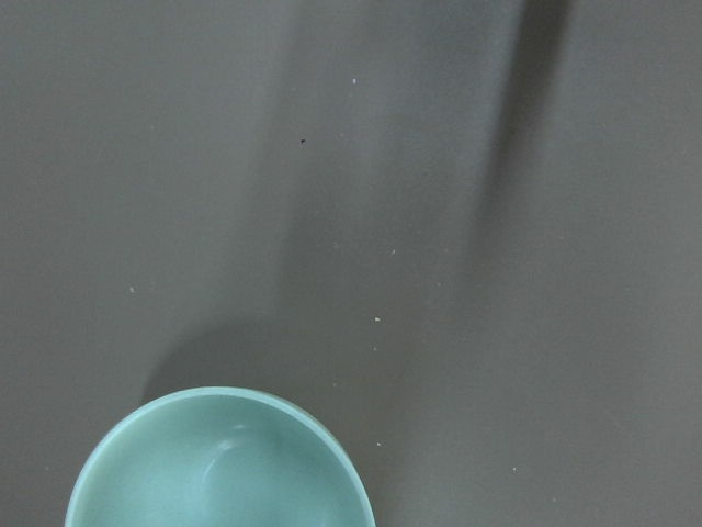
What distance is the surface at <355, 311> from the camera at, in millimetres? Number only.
269

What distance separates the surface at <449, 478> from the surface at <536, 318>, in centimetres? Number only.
9.3

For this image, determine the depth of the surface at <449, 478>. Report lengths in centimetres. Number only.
26.0

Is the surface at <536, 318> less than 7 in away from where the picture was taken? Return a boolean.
false

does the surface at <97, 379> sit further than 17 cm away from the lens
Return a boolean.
true

